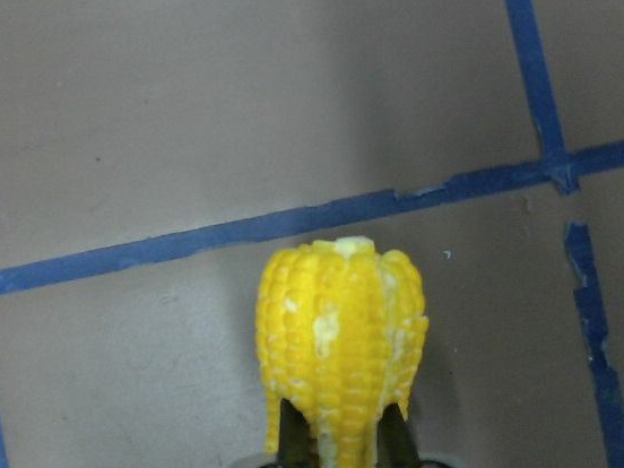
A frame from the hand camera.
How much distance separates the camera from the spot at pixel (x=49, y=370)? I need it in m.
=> 0.204 m
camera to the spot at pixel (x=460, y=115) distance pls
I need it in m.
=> 0.204 m
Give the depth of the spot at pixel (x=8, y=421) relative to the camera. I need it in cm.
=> 20.4 cm
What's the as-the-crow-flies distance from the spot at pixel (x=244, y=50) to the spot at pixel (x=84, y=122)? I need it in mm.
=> 70 mm
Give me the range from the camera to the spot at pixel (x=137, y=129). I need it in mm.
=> 206 mm
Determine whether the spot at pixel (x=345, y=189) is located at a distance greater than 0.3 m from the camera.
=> No
